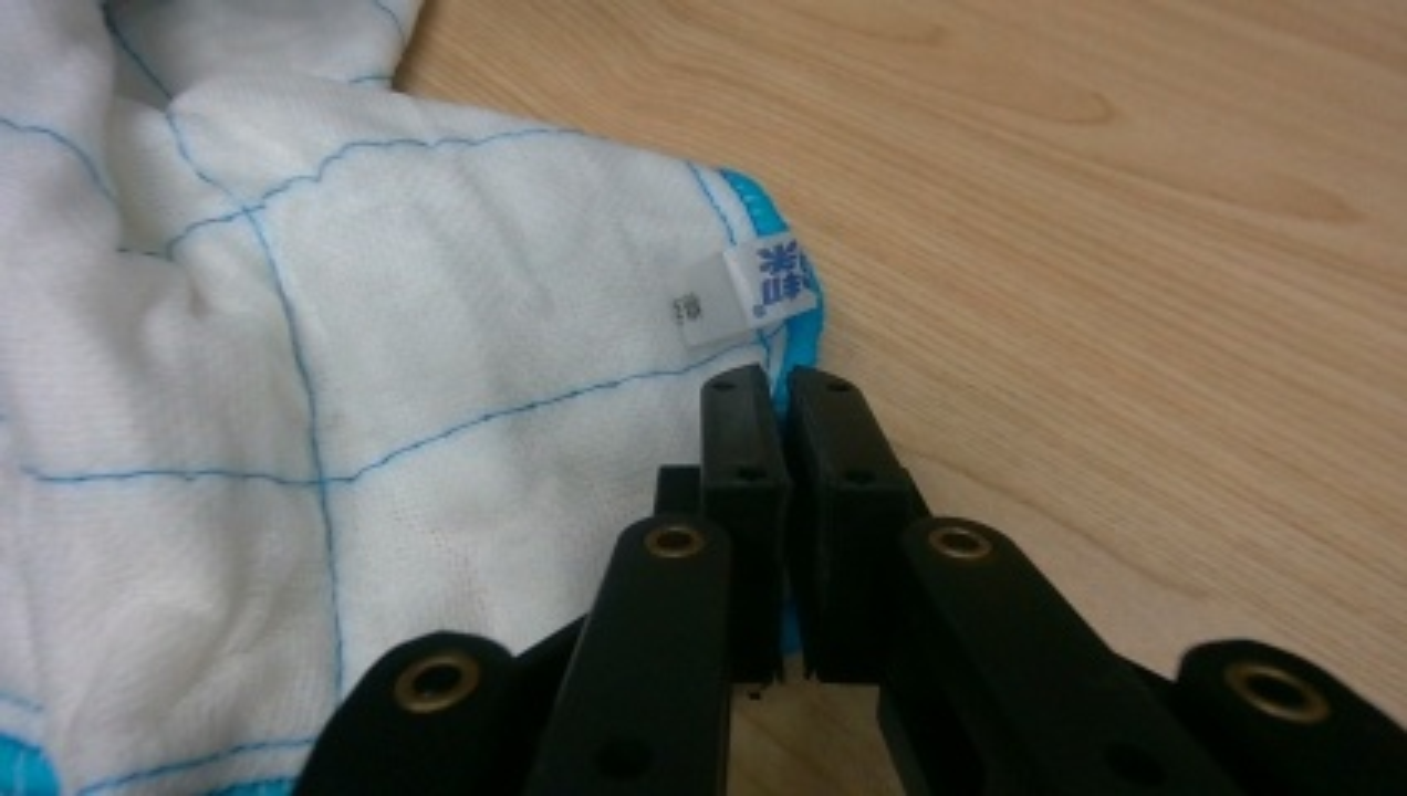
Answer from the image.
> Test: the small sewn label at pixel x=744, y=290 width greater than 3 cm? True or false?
False
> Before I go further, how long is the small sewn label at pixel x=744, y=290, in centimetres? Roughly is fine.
2 cm
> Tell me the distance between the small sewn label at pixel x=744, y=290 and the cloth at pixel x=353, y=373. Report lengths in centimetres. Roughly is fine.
7 cm
